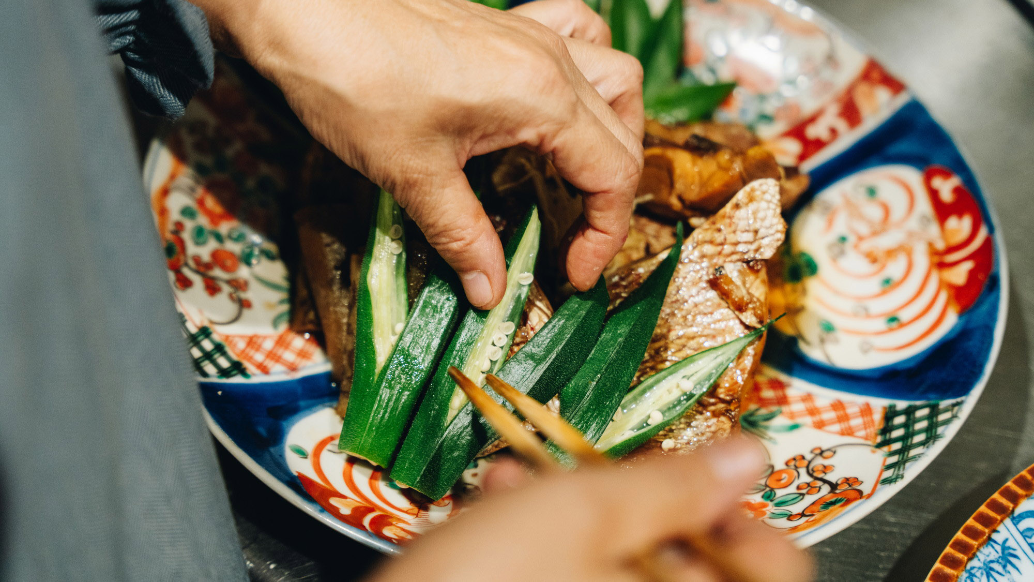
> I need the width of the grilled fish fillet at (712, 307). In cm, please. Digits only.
6.7
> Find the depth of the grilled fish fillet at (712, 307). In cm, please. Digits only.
27.9
